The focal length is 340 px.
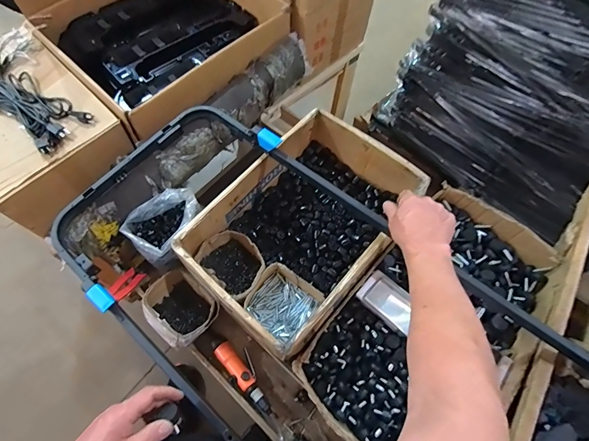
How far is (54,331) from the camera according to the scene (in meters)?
1.606

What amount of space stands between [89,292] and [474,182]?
1.548 metres

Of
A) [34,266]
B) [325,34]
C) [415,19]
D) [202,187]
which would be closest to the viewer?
[325,34]

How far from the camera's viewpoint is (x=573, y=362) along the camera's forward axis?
69.5 cm

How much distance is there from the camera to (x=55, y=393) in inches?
60.67

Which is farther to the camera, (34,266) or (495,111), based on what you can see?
(34,266)

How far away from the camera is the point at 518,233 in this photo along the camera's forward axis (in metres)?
0.842

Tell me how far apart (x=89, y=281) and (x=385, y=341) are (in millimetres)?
623

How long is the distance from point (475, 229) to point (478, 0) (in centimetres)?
79.8

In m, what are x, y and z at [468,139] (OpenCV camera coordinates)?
(0.719, -0.342, 1.505)

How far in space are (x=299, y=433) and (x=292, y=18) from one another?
1.108 m

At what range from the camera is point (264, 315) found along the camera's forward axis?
790 mm

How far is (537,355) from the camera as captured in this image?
0.681m

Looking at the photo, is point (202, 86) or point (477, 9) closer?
point (202, 86)

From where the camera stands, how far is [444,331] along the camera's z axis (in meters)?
0.379

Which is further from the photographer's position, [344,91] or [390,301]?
[344,91]

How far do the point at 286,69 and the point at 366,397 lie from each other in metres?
0.880

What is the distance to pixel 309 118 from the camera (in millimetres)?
881

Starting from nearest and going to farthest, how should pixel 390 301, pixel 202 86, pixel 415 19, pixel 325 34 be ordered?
1. pixel 390 301
2. pixel 202 86
3. pixel 325 34
4. pixel 415 19

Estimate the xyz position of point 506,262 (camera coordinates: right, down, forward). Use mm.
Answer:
(485, 98, 842)

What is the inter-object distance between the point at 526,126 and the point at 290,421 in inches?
49.02

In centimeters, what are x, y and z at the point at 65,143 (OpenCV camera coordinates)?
(-55.2, -18.4, 75.1)

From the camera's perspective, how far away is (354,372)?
0.735 m
